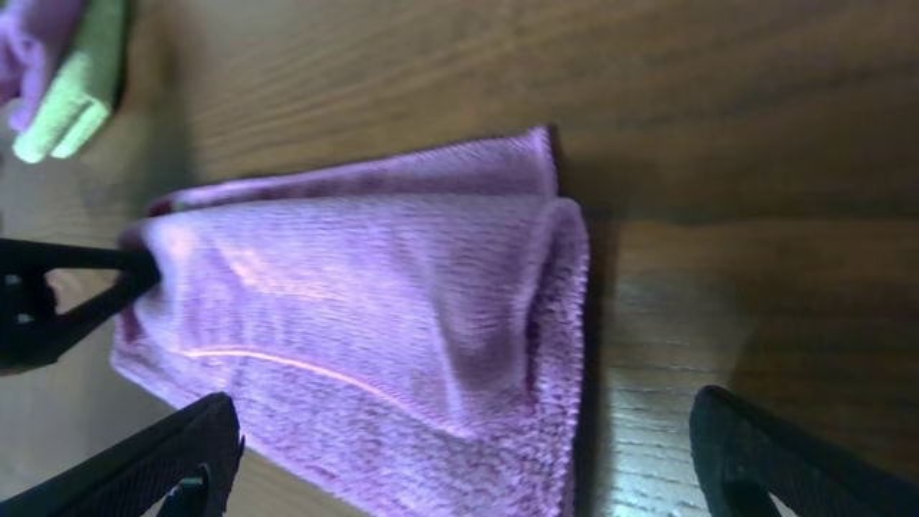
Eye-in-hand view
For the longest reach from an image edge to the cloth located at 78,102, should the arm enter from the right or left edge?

right

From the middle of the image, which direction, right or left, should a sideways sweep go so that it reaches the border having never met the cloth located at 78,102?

right

